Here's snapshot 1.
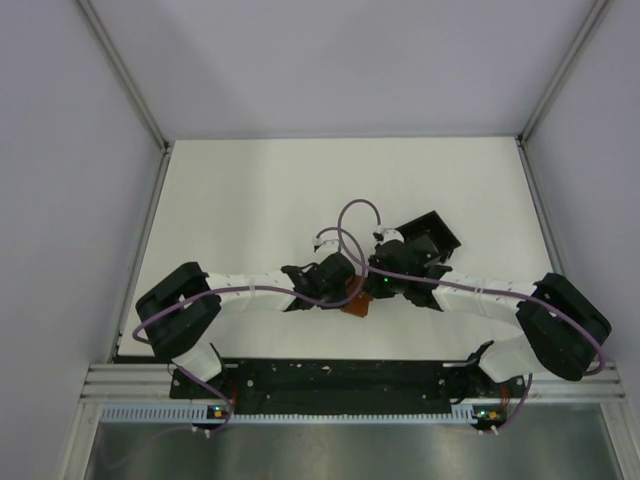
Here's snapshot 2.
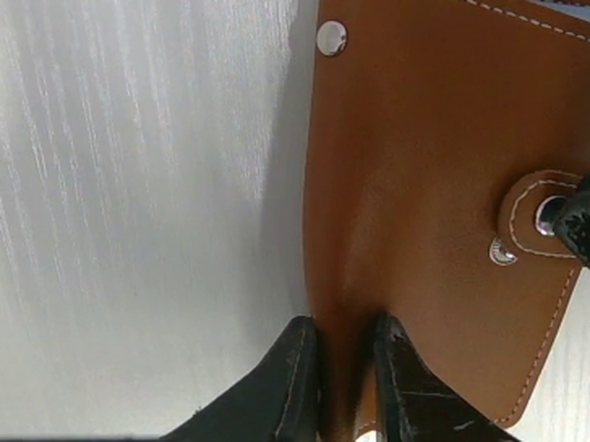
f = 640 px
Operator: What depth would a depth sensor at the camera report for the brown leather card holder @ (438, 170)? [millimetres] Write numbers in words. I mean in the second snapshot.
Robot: One hundred thirty-five millimetres
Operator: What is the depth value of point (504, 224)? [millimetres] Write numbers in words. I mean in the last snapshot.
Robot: One hundred forty-two millimetres
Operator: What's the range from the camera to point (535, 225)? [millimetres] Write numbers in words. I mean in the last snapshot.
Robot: One hundred forty-two millimetres
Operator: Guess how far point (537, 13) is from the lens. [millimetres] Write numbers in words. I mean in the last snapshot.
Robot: One hundred twenty-eight millimetres
